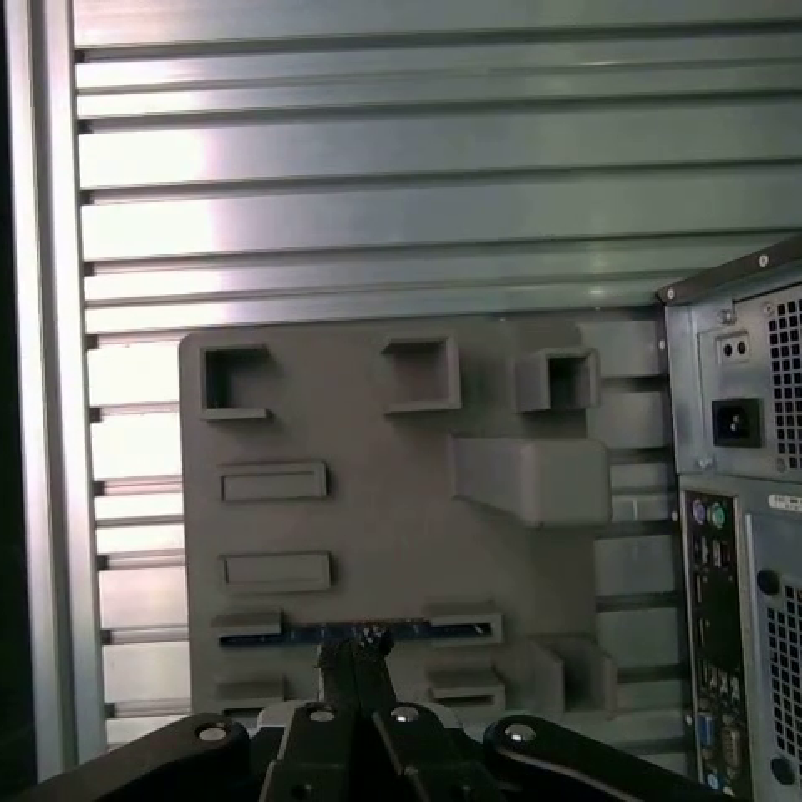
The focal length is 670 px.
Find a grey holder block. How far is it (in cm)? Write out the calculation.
Location: (550, 483)
Endpoints: (531, 440), (531, 527)
Apparent size = 527 - 440 = 87 px
Physical size ~ 2.8 cm
Distance from the camera = focal length * physical size / apparent size = 670 * 2.8 / 87 = 21.6 cm
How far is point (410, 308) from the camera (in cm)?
36.3
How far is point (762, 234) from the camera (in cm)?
36.9
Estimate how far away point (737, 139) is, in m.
0.370
